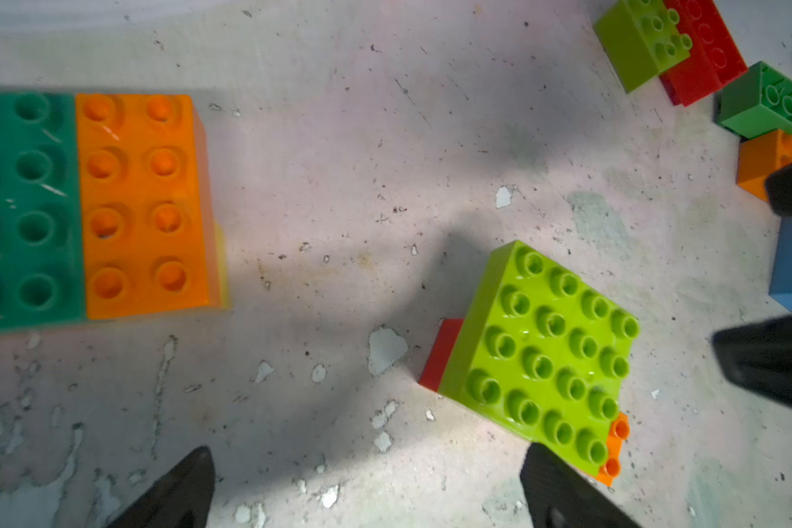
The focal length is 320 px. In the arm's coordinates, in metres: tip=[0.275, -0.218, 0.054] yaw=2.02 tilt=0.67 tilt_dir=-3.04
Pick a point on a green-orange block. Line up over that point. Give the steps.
Green-orange block: pixel (69, 206)
Where the gripper would land: (342, 410)
Offset right in the image ≈ -0.086 m
Offset up in the image ≈ 0.066 m
Image right, in the arm's axes = (cos(yaw), sin(yaw)) = (cos(2.02), sin(2.02)) = (-0.434, 0.901)
Image up, in the arm's axes = (-sin(yaw), cos(yaw)) = (-0.901, -0.434)
Move = offset right * image right + offset up * image up = -0.086 * (-0.434, 0.901) + 0.066 * (-0.901, -0.434) = (-0.022, -0.106) m
New position = tip + move = (0.275, -0.218) + (-0.022, -0.106) = (0.253, -0.324) m
Distance to move = sqrt((-0.022)^2 + (-0.106)^2) = 0.108 m
Lined up to begin with (within 0.02 m)? 0.108 >= 0.02, so no
